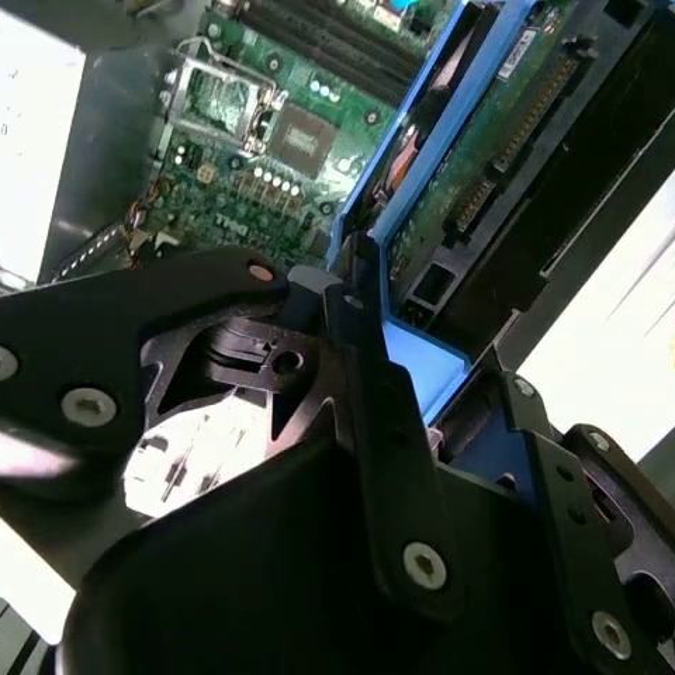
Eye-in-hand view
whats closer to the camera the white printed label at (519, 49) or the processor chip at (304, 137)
The white printed label

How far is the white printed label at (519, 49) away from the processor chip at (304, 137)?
12in

